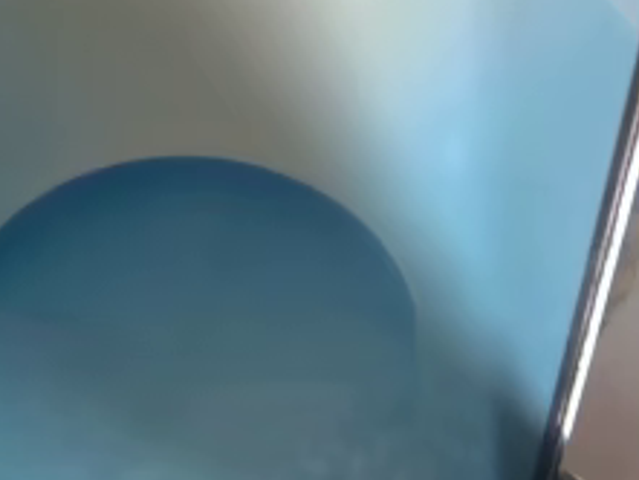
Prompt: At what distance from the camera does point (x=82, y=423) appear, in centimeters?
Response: Its depth is about 8.3 cm.

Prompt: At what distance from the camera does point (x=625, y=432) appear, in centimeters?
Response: Its depth is about 264.0 cm.

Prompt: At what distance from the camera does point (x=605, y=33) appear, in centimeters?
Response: Its depth is about 7.3 cm.

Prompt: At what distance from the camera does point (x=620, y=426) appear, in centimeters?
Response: Its depth is about 265.5 cm.

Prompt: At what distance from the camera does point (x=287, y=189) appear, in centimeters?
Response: Its depth is about 7.6 cm.

